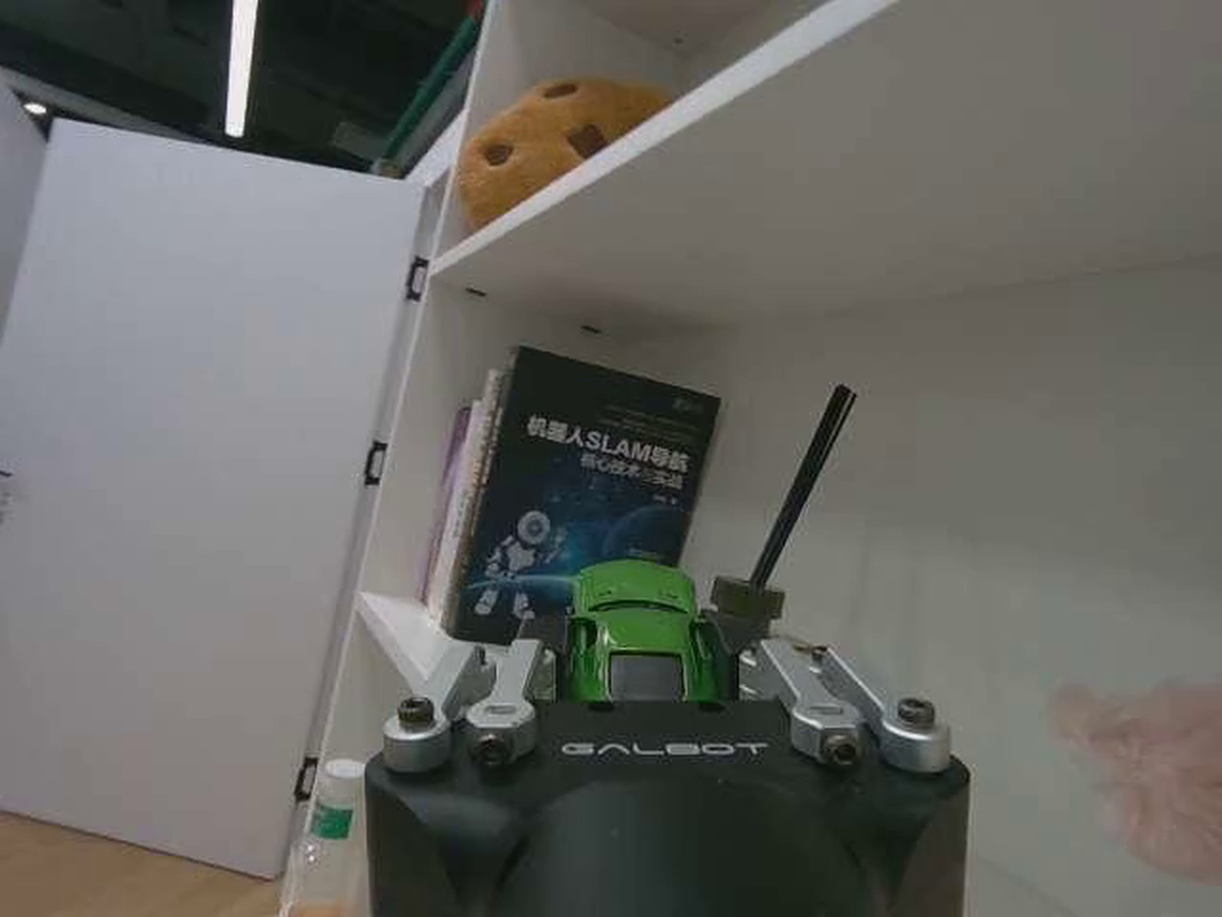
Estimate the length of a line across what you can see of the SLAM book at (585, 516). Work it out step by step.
Physical size ~ 20.1 cm
Endpoints: (470, 486), (685, 542)
Size in the image = sqrt((685 - 470)**2 + (542 - 486)**2) = 222 px
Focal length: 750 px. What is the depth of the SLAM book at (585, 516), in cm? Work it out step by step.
Distance from the camera = focal length * physical size / size in the image = 750 * 20.1 / 222 = 67.9 cm
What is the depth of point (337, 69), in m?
3.475
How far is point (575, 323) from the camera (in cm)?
83.8
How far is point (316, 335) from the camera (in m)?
2.093
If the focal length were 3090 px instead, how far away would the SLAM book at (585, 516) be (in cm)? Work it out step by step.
Distance from the camera = focal length * physical size / size in the image = 3090 * 20.1 / 222 = 279.8 cm
